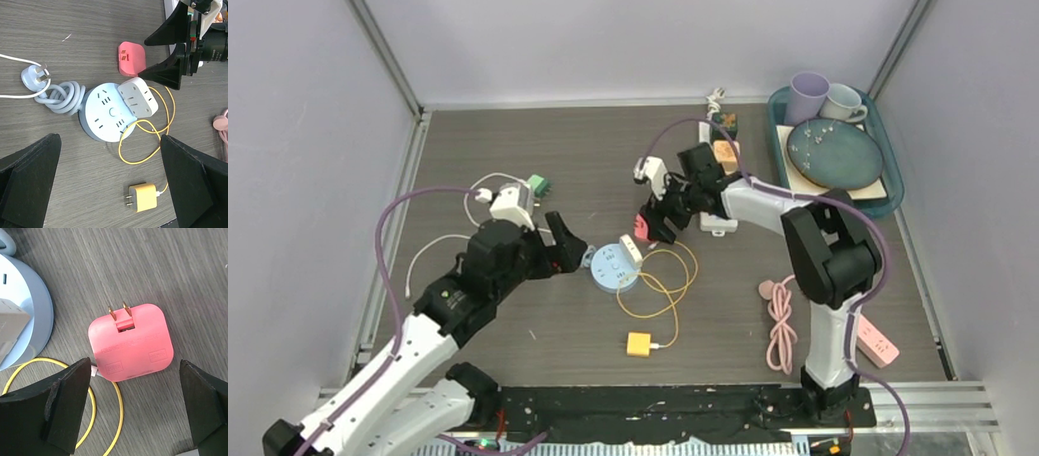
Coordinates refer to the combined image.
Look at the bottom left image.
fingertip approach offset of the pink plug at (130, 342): 13 millimetres
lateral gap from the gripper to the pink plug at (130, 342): 3 millimetres left
